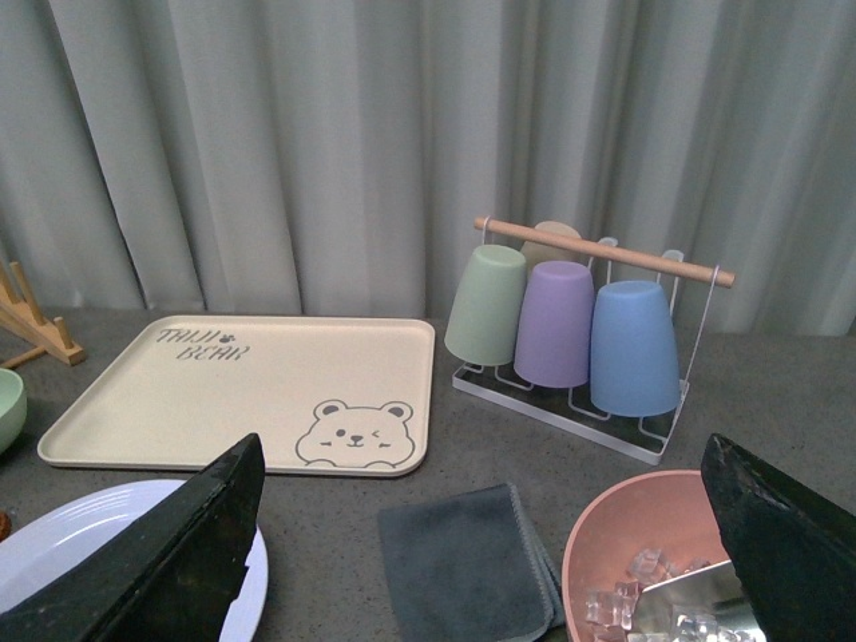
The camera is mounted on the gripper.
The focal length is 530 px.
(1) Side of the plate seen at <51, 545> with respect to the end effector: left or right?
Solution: left
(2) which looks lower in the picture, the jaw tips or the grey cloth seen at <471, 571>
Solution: The grey cloth seen at <471, 571>.
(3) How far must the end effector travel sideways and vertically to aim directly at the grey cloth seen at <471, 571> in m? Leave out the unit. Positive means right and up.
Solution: (0.023, -0.286)
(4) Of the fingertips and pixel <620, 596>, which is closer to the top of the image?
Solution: The fingertips.
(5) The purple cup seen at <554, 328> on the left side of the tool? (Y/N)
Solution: N.
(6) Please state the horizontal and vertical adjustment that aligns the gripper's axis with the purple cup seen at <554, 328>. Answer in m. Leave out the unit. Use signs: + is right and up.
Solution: (0.105, -0.174)
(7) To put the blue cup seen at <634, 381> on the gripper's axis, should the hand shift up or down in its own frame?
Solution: down
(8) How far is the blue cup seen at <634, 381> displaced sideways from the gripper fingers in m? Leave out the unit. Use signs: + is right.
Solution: 0.167
